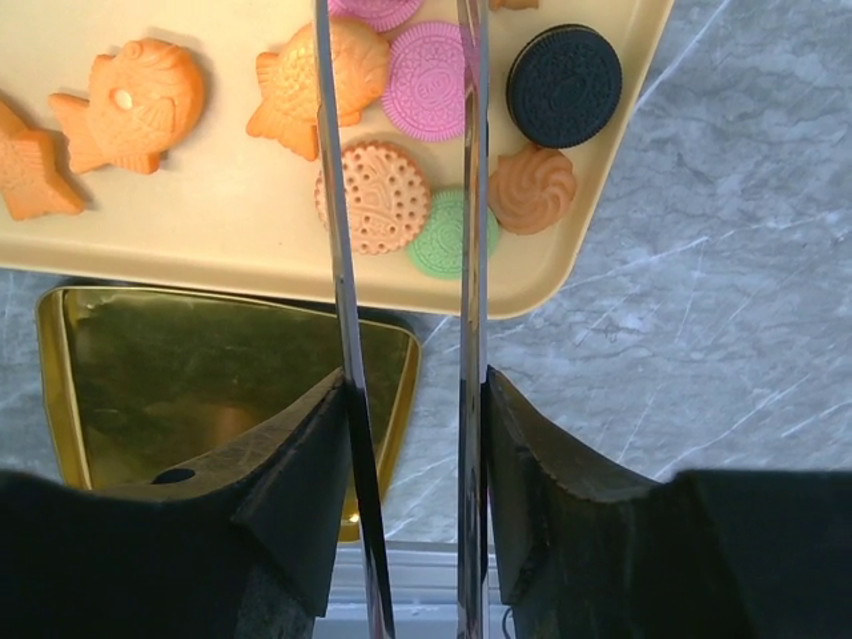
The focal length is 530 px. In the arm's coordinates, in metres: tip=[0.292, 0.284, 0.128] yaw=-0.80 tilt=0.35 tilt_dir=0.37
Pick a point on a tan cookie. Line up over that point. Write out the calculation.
Tan cookie: at (389, 196)
Where the gripper would land: (396, 248)
Offset right in the picture ≈ -0.001 m
Offset up in the picture ≈ 0.023 m
Picture right, in the arm's axes = (cos(yaw), sin(yaw)) = (cos(-0.80), sin(-0.80)) = (0.697, -0.717)
Picture up, in the arm's axes = (-sin(yaw), cos(yaw)) = (0.717, 0.697)
Move = offset right × picture right + offset up × picture up = -0.001 × (0.697, -0.717) + 0.023 × (0.717, 0.697) = (0.016, 0.017) m
New position = tip + move = (0.292, 0.284) + (0.016, 0.017) = (0.308, 0.301) m
Length of the move = √(0.016² + 0.017²) = 0.023 m
Lined up before moving (within 0.02 m)? 0.023 ≥ 0.02, so no
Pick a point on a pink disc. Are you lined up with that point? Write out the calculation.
Pink disc: at (424, 96)
Where the gripper would land: (396, 248)
Offset right in the picture ≈ 0.015 m
Offset up in the picture ≈ 0.060 m
Picture right, in the arm's axes = (cos(yaw), sin(yaw)) = (cos(-0.80), sin(-0.80)) = (0.697, -0.717)
Picture up, in the arm's axes = (-sin(yaw), cos(yaw)) = (0.717, 0.697)
Move = offset right × picture right + offset up × picture up = 0.015 × (0.697, -0.717) + 0.060 × (0.717, 0.697) = (0.053, 0.031) m
New position = tip + move = (0.292, 0.284) + (0.053, 0.031) = (0.345, 0.315) m
Length of the move = √(0.053² + 0.031²) = 0.061 m
Lined up (within 0.02 m)? 0.061 ≥ 0.02, so no
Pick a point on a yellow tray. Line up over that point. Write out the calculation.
Yellow tray: at (222, 220)
Where the gripper would land: (396, 248)
Offset right in the picture ≈ -0.074 m
Offset up in the picture ≈ 0.012 m
Picture right, in the arm's axes = (cos(yaw), sin(yaw)) = (cos(-0.80), sin(-0.80)) = (0.697, -0.717)
Picture up, in the arm's axes = (-sin(yaw), cos(yaw)) = (0.717, 0.697)
Move = offset right × picture right + offset up × picture up = -0.074 × (0.697, -0.717) + 0.012 × (0.717, 0.697) = (-0.043, 0.061) m
New position = tip + move = (0.292, 0.284) + (-0.043, 0.061) = (0.249, 0.345) m
Length of the move = √((-0.043)² + 0.061²) = 0.075 m
Lined up before moving (within 0.02 m)? 0.075 ≥ 0.02, so no
